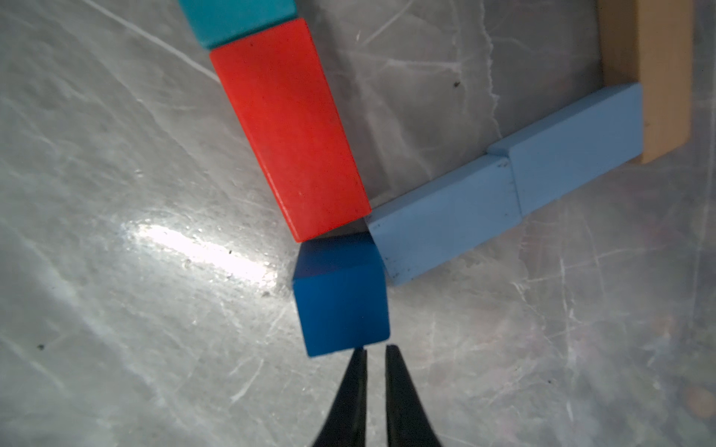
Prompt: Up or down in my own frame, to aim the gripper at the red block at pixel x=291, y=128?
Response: up

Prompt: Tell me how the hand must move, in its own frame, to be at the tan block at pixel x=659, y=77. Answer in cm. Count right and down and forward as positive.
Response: (+11.3, -9.1, +5.2)

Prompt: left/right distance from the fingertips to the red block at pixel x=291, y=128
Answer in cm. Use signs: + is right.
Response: -2.8

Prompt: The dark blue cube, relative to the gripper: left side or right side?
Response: left

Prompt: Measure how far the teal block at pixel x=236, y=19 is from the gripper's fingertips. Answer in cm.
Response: 11.4

